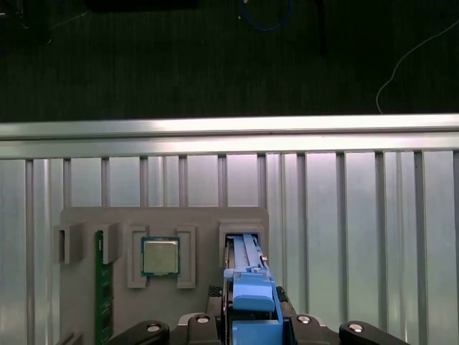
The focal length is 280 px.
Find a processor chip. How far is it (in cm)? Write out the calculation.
Position in the image: (160, 251)
Endpoints: (160, 237), (160, 275)
Apparent size = 275 − 237 = 38 px
Physical size ≈ 3.6 cm
Depth = focal length × physical size ÷ apparent size = 280 × 3.6 ÷ 38 = 26.5 cm
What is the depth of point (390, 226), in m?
0.28
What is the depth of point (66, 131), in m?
0.28
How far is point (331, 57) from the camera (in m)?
1.08
